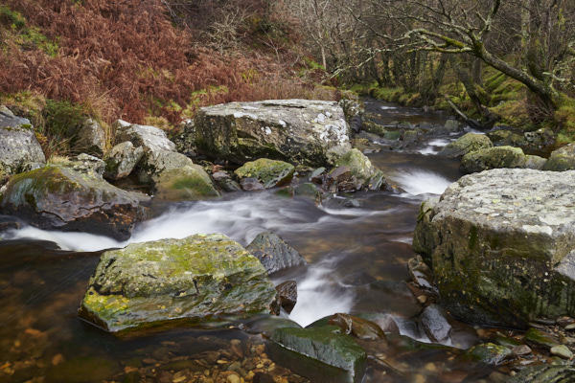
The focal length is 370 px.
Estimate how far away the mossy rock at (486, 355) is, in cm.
290.6
